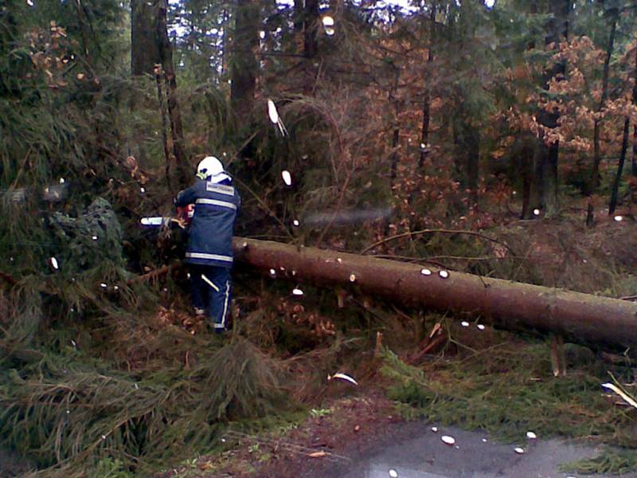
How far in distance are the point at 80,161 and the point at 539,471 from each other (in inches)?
198

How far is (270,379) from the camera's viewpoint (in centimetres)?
571

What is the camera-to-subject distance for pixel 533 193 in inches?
583

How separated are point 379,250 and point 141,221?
2.58m

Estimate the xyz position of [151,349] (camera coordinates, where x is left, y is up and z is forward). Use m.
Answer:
(1.48, -0.98, 6.54)

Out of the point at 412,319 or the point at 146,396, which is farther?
the point at 412,319

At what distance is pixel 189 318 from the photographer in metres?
7.73

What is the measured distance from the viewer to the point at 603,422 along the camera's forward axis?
205 inches

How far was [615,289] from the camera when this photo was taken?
7184mm

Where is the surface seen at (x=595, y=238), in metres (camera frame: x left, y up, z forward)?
(-3.79, 0.01, 10.06)

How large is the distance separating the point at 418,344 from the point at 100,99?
4106 mm

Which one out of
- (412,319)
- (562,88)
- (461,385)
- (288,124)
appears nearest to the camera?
(461,385)

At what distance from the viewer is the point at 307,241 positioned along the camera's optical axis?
26.3ft

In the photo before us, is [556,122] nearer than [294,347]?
No

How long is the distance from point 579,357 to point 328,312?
2.62m

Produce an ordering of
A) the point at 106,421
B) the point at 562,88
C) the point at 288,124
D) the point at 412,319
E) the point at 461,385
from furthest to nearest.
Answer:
the point at 562,88, the point at 288,124, the point at 412,319, the point at 461,385, the point at 106,421

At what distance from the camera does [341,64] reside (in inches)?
366

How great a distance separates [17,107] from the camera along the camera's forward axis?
6.45 m

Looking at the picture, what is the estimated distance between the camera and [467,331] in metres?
6.94

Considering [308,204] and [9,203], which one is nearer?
[9,203]

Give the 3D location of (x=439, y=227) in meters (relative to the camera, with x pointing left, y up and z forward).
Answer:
(-1.54, 0.15, 9.30)

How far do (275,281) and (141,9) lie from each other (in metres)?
3.93

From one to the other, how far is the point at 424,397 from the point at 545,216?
6731mm
